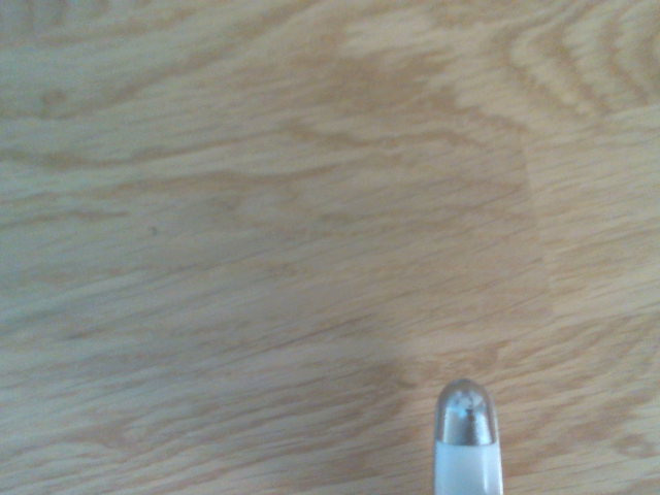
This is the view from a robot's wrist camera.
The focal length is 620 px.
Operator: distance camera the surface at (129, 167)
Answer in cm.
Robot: 16.3
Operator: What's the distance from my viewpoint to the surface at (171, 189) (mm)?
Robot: 163
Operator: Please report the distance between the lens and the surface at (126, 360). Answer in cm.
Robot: 16.4
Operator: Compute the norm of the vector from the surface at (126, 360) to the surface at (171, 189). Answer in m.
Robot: 0.046
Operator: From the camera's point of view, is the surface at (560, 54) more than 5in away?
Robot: Yes.
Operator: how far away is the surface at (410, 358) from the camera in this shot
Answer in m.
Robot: 0.163
